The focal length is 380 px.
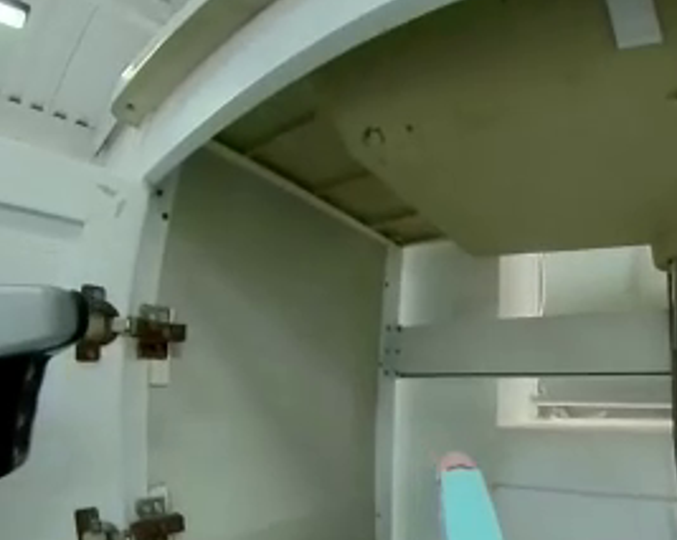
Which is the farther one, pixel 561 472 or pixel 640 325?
pixel 561 472

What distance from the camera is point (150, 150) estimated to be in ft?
1.215

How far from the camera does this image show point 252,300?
478mm

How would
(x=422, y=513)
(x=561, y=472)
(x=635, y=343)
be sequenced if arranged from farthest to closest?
(x=422, y=513) → (x=561, y=472) → (x=635, y=343)

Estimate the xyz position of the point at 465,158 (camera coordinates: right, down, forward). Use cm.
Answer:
(8.9, -8.6, 28.1)

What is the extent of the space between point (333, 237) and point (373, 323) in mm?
153

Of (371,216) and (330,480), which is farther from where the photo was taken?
(371,216)

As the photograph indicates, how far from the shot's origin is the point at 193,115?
12.13 inches

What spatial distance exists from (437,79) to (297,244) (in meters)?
0.335

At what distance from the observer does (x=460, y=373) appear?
55.3 cm

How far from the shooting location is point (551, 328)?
1.540ft

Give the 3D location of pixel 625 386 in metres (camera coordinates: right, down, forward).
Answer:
(0.469, 0.177, 0.495)

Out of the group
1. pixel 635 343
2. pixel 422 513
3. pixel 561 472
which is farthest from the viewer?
pixel 422 513

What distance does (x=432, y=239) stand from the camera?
2.251 feet

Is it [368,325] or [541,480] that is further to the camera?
[368,325]

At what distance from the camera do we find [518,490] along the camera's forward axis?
46.8cm

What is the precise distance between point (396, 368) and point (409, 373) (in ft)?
0.086

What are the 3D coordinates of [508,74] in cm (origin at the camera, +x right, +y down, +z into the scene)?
(9.2, -12.3, 21.6)

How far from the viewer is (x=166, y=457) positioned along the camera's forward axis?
362mm

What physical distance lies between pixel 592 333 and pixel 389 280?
0.355 m

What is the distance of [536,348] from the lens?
1.566 ft

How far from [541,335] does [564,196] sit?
0.261 metres

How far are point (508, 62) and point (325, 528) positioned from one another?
569 millimetres
